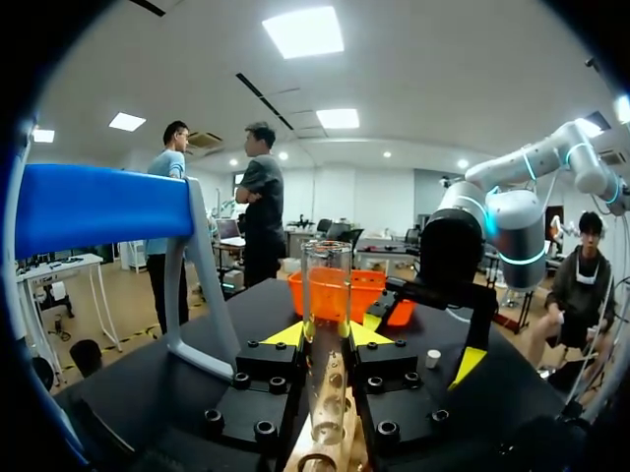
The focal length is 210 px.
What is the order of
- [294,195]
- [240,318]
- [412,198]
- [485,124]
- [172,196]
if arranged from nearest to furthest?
1. [172,196]
2. [240,318]
3. [485,124]
4. [412,198]
5. [294,195]

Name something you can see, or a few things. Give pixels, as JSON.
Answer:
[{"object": "upright test tube", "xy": [327, 281]}]

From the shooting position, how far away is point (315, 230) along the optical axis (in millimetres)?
4677

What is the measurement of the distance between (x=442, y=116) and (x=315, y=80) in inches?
74.70

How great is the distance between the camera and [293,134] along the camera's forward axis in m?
3.479

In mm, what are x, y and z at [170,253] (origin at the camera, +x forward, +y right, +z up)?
(220, -203, -9)

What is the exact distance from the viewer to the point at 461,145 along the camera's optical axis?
10.147 ft

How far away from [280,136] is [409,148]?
257.0 centimetres

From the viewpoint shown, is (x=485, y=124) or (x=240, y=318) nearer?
(x=240, y=318)

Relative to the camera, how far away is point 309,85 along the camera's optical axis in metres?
1.959

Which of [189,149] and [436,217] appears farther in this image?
[189,149]

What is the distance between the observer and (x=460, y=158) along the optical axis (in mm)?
3577

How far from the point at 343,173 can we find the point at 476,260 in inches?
209.45

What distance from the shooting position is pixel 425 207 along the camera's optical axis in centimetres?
492.5

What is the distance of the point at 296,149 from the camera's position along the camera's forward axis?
13.610 ft

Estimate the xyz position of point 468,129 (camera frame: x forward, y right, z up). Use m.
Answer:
(2.417, 2.321, 1.908)

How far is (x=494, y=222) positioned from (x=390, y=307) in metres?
0.234

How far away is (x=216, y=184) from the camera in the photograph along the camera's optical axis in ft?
17.400
